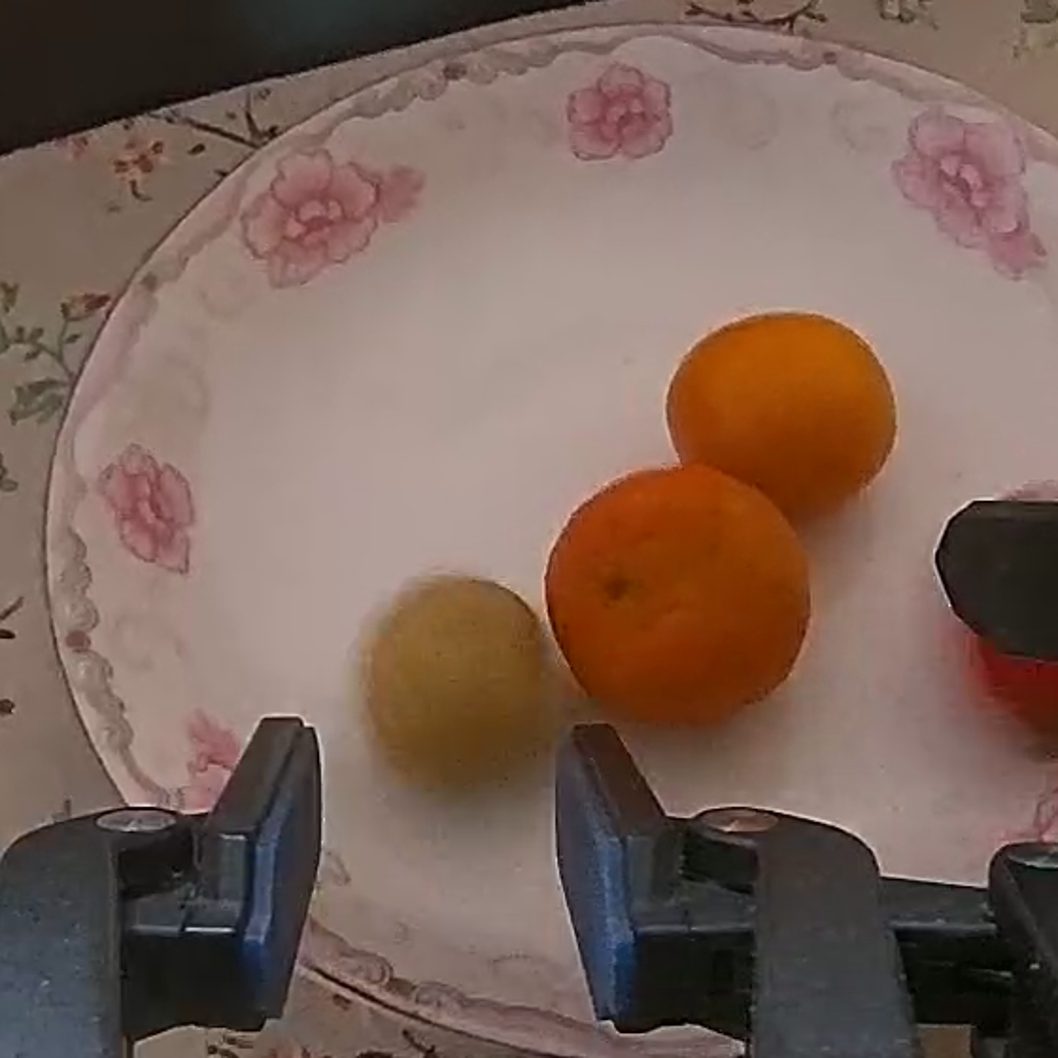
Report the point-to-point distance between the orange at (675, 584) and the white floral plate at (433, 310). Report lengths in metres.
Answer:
0.084 metres
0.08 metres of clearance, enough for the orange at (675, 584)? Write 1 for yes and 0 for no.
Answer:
1
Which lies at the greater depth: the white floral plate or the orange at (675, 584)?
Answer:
the white floral plate
